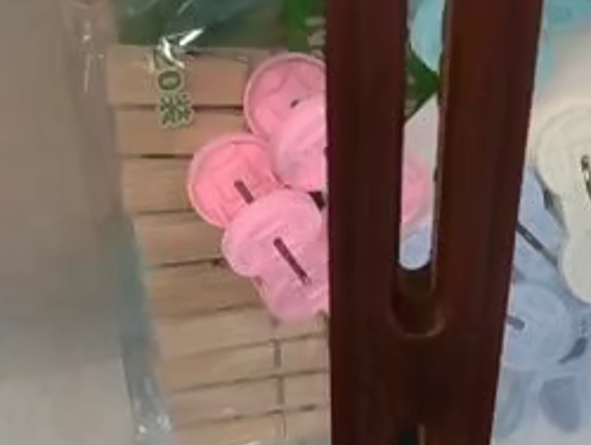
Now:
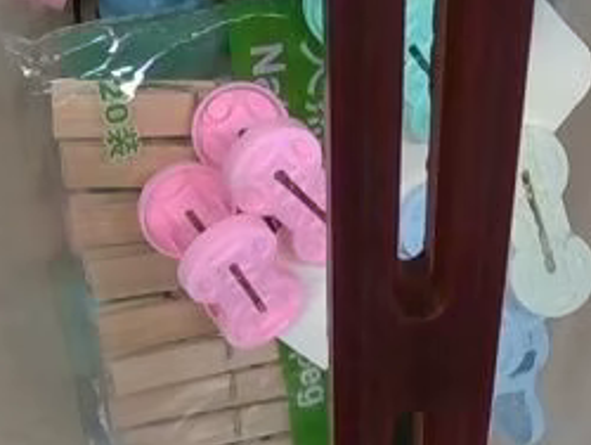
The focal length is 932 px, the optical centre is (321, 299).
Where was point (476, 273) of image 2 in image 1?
on the gripper
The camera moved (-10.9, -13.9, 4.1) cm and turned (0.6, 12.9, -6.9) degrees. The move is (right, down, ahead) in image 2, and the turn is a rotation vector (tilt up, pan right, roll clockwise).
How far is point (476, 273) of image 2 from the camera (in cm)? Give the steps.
In image 1: it moves with the camera, so can't triangulate
Depth by eye ≈ 10.7 cm
